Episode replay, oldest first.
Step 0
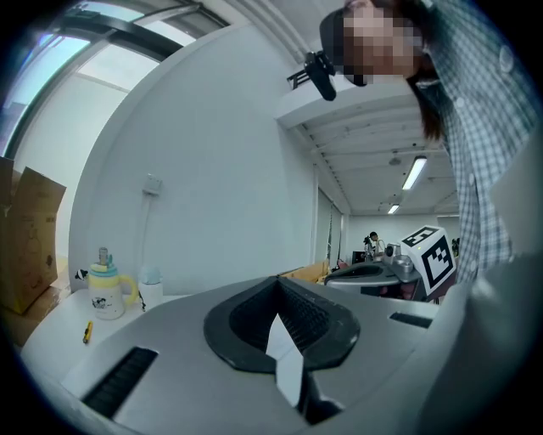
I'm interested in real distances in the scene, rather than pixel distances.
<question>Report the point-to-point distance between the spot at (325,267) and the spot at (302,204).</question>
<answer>Roughly 4.7ft.</answer>
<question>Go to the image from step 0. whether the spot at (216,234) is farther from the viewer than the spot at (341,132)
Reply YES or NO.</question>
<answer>NO</answer>
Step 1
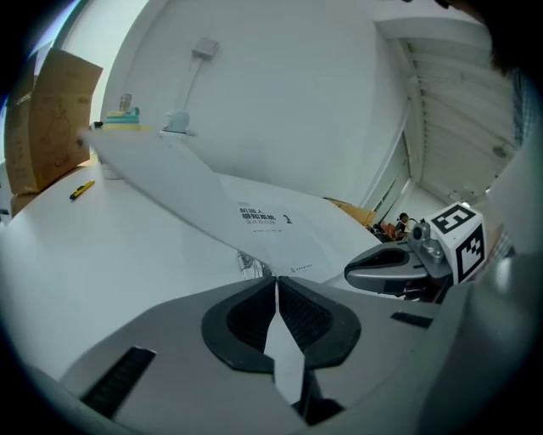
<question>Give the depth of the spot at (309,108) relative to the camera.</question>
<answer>Estimated at 1.8ft.</answer>
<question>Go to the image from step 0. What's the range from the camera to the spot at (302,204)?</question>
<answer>Maybe 5.4ft.</answer>
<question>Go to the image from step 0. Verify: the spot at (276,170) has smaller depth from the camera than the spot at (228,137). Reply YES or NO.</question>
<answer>NO</answer>
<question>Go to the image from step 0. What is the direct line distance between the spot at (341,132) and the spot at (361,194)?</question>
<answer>Somewhere around 7.6ft.</answer>
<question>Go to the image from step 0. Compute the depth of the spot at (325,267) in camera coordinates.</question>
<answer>It's 7.5ft away.</answer>
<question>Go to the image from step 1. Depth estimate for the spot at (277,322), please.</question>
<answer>It's 0.4ft away.</answer>
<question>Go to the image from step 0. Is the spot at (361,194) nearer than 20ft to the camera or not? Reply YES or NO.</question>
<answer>YES</answer>
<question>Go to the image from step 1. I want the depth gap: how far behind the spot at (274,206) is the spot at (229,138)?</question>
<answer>Around 0.4ft, I think.</answer>
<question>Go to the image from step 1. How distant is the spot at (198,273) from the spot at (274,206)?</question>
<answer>I get 0.9ft.</answer>
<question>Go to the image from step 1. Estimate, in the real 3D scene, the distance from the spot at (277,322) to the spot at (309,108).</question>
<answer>roughly 2.8ft</answer>
